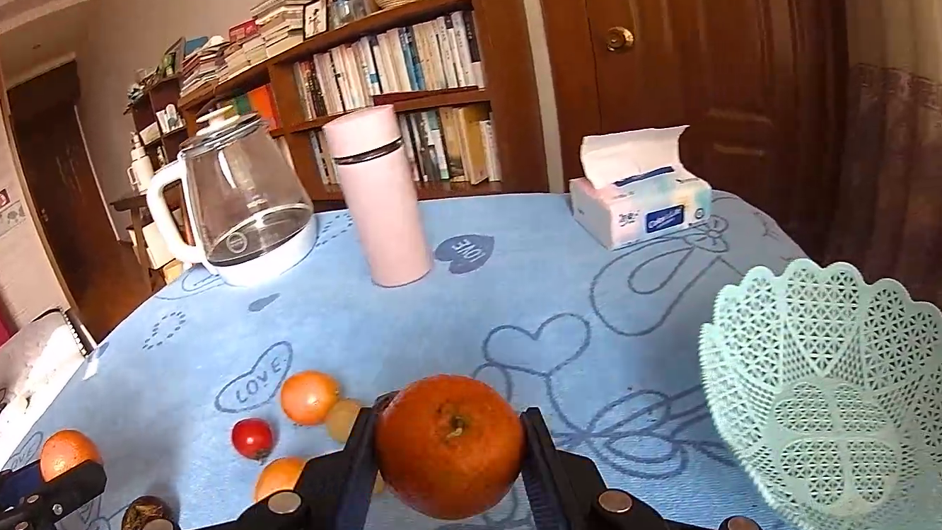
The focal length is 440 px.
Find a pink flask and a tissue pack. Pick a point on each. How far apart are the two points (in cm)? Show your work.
Pink flask: at (365, 146), depth ~ 33.9 cm
Tissue pack: at (633, 194), depth ~ 37.4 cm
Difference across the image ~ 24.5 cm
Depth difference = 37.4 - 33.9 = 3.5 cm
Distance = sqrt(difference across the image**2 + depth difference**2) = sqrt(24.5**2 + 3.5**2) = 24.7 cm
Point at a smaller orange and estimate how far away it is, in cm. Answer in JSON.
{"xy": [279, 475], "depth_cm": 20.8}
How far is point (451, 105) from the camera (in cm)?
106.7
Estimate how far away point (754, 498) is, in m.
0.168
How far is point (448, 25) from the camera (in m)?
0.946
